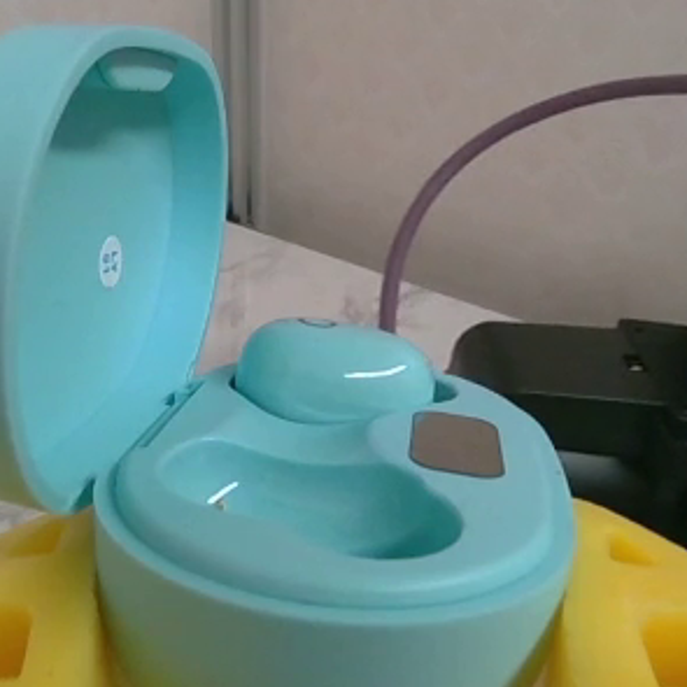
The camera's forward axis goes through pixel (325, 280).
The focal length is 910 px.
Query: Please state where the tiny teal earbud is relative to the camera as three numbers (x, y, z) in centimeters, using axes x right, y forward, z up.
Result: (0.0, 9.2, -1.0)
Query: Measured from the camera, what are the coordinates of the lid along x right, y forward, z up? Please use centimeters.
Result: (-2.6, 9.2, 0.7)
